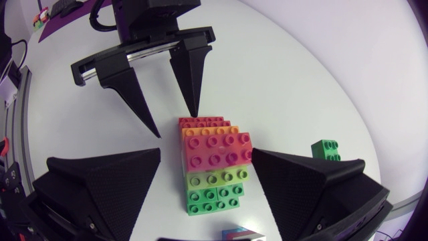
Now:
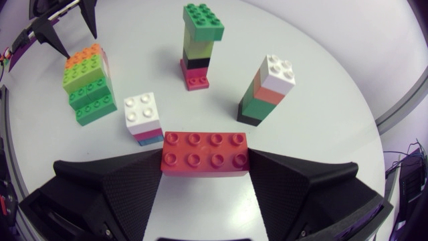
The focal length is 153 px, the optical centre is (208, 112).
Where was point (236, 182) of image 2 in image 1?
out of view
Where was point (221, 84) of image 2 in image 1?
hidden
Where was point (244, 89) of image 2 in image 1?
hidden
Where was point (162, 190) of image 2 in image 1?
out of view
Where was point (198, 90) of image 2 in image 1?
hidden
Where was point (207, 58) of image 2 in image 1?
hidden
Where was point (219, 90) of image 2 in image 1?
hidden
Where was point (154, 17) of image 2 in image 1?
[242, 66]
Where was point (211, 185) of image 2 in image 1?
out of view
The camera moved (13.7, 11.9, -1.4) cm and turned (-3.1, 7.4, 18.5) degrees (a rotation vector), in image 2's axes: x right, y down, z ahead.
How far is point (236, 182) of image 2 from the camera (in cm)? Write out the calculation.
In image 1: out of view, so can't triangulate
Depth ≈ 16.7 cm
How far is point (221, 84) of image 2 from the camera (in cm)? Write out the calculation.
In image 1: hidden, so can't triangulate
Depth ≈ 23.7 cm
